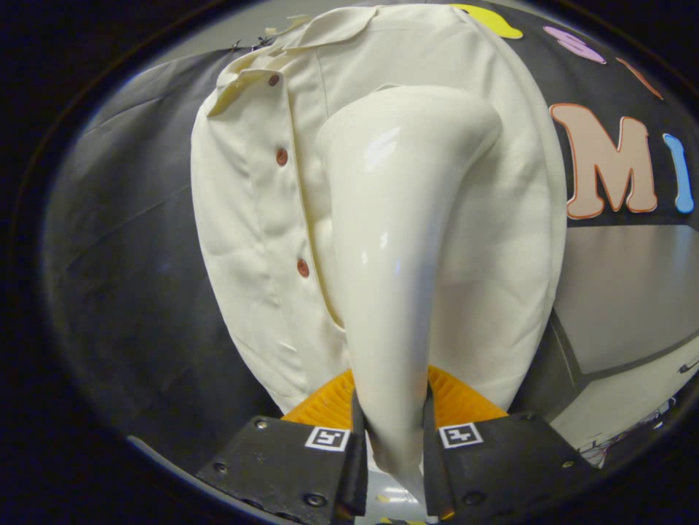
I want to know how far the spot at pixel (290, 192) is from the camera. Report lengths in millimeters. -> About 176 mm.
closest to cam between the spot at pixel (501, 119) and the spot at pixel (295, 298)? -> The spot at pixel (501, 119).
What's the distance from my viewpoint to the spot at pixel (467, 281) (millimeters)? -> About 129 mm.
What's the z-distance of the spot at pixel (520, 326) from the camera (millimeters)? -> About 121 mm.
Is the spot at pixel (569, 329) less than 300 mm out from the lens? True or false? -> True.
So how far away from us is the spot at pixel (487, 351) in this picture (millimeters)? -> About 134 mm.
